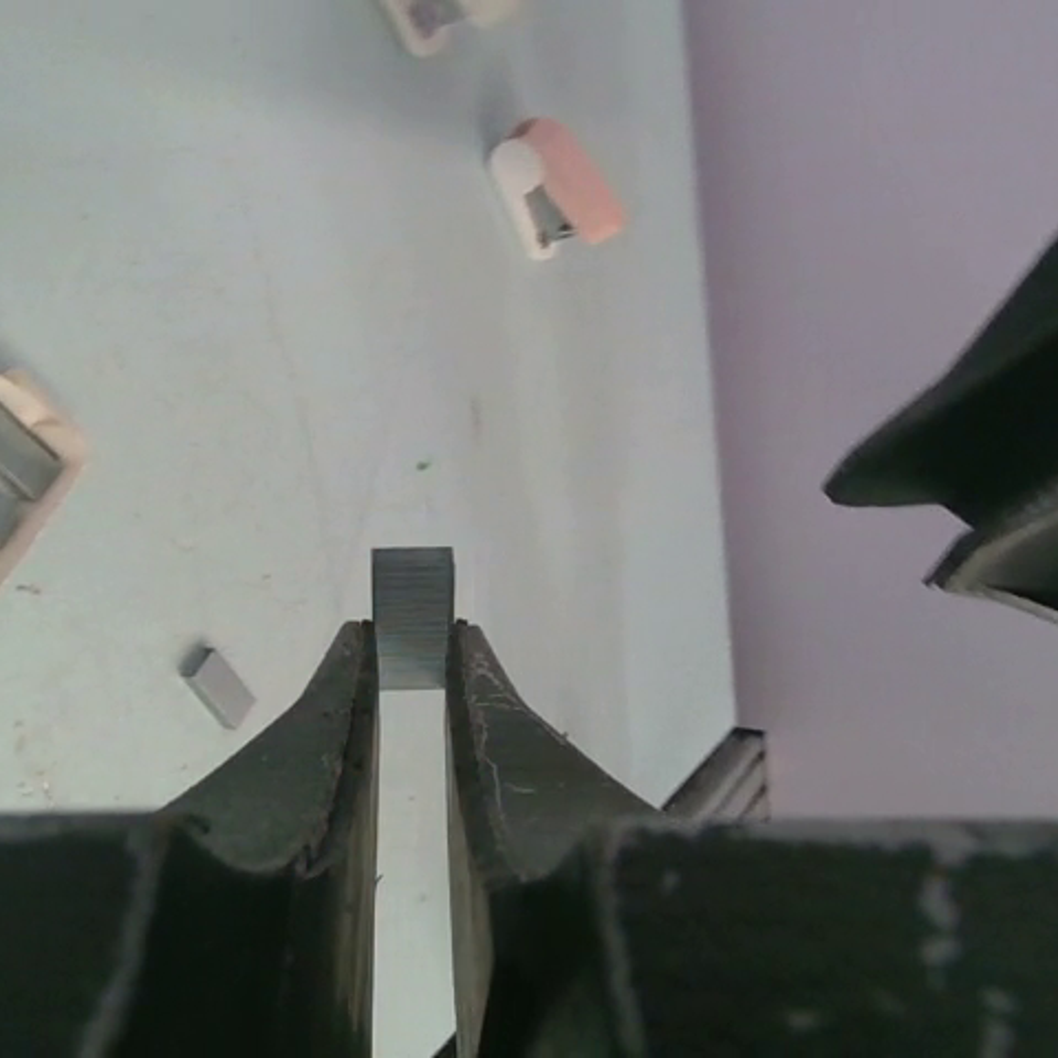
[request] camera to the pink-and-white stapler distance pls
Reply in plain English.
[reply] I'd estimate 44.0 centimetres.
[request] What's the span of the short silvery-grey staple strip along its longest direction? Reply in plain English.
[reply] Around 2.1 centimetres, longest side.
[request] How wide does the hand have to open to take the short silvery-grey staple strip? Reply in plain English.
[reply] 1.2 centimetres
